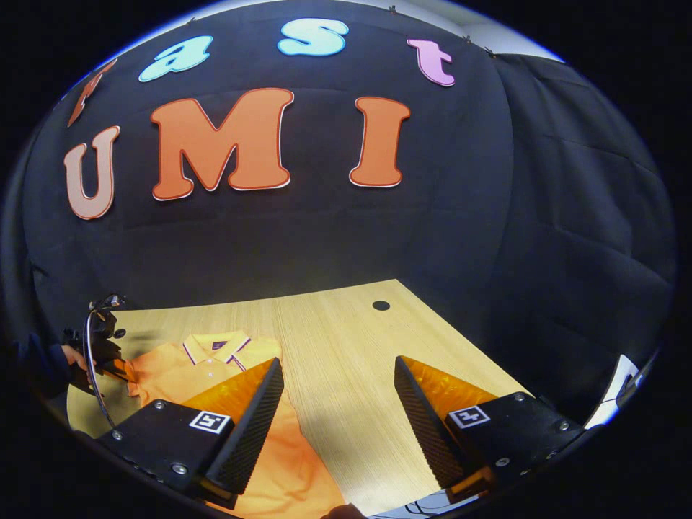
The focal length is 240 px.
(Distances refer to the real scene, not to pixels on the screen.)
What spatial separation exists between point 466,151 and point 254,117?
63.7cm

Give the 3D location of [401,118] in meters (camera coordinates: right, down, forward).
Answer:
(0.159, -0.437, 0.510)

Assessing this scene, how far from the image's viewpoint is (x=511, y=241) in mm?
674

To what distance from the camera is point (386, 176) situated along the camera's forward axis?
58.9 centimetres

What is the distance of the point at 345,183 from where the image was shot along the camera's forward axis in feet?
1.858

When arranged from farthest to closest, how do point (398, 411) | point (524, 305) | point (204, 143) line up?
point (524, 305)
point (204, 143)
point (398, 411)

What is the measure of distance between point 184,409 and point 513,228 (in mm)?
922

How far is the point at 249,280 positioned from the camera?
624mm

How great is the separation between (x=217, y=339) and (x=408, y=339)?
18.49 inches

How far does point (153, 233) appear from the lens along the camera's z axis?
1.485 ft

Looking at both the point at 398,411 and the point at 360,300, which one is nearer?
the point at 398,411

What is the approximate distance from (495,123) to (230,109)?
86.4 cm

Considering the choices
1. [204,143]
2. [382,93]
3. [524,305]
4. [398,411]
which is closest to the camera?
[398,411]

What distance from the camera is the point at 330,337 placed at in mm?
526

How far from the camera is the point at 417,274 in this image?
0.807 m

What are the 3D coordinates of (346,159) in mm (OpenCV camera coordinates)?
(4, -285, 533)

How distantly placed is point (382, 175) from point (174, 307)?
2.562ft

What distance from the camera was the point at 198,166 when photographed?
16.29 inches

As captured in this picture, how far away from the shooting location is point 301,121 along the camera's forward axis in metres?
0.449

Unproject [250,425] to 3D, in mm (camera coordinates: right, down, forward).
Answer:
(-40, 81, 68)

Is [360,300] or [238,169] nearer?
[238,169]

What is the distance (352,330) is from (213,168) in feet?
1.842

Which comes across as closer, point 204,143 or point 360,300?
point 204,143
